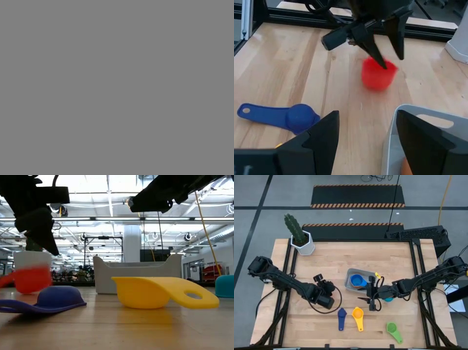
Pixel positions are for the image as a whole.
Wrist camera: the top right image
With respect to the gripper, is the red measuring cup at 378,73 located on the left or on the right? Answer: Right
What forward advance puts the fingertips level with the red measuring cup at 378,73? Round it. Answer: 21 cm
